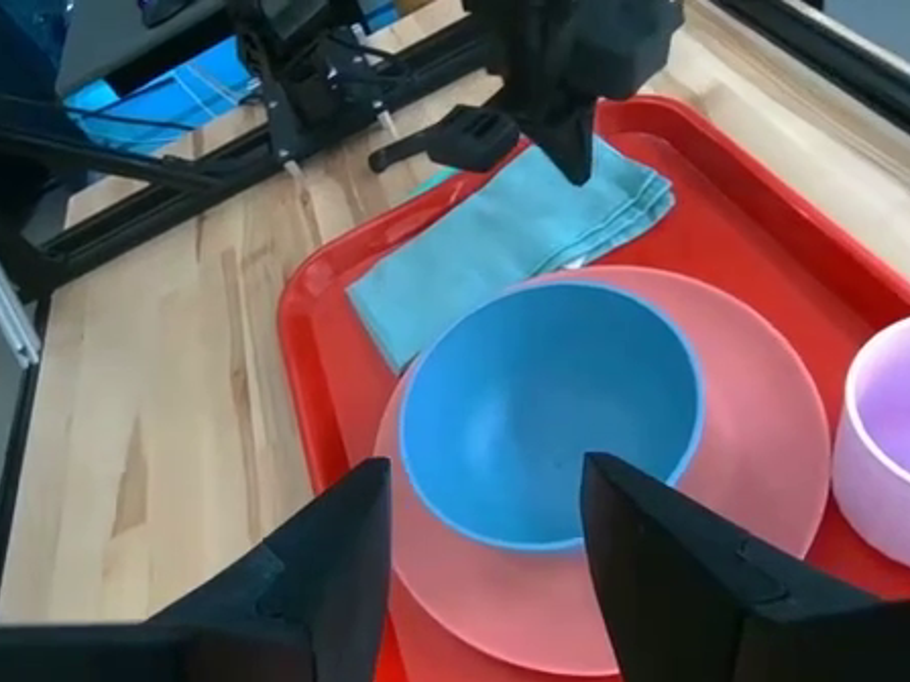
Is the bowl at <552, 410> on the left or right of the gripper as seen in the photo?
right
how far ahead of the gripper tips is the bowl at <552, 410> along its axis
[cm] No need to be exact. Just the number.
25
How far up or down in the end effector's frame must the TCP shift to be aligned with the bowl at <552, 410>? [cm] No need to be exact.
10 down
